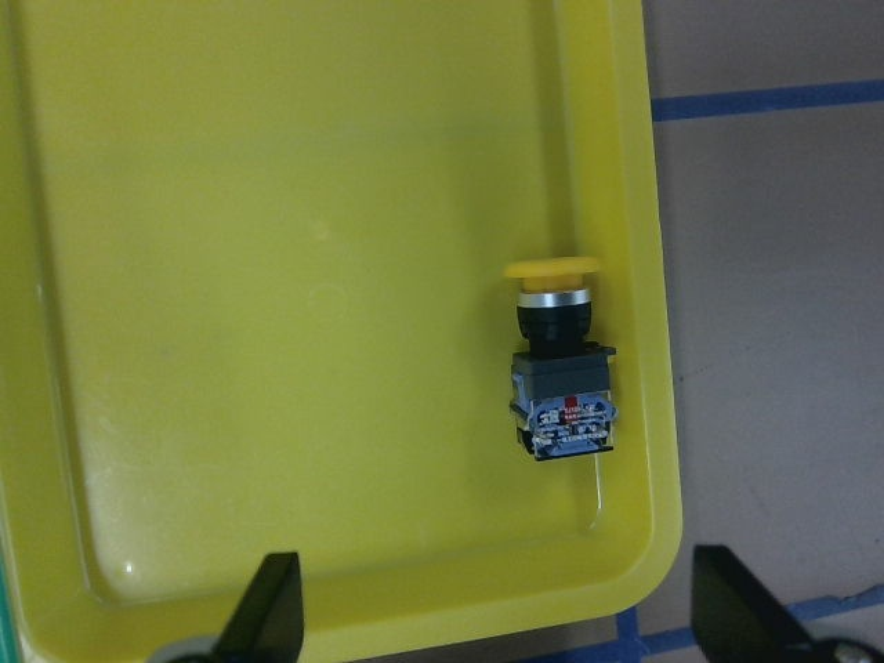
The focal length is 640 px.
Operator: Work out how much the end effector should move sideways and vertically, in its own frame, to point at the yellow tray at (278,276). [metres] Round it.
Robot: 0.08 metres to the left, 0.07 metres up
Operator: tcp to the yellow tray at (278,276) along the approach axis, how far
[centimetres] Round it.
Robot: approx. 11 centimetres
